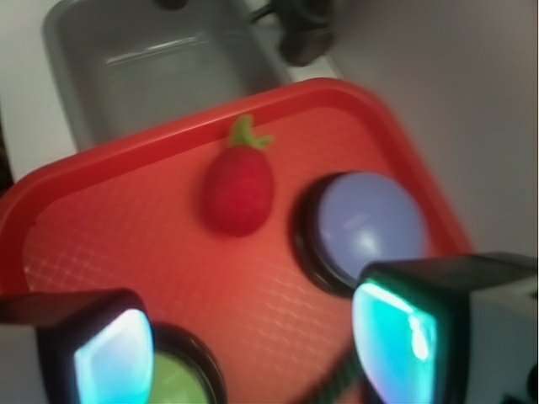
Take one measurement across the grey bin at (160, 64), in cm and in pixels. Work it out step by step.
Physical size ~ 16.3 cm
Edges: (54, 81), (247, 18)
Apparent size = sqrt((247 - 54)**2 + (81 - 18)**2) = 203 px
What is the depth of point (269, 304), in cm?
17.1
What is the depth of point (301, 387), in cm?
16.0
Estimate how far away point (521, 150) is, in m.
0.149
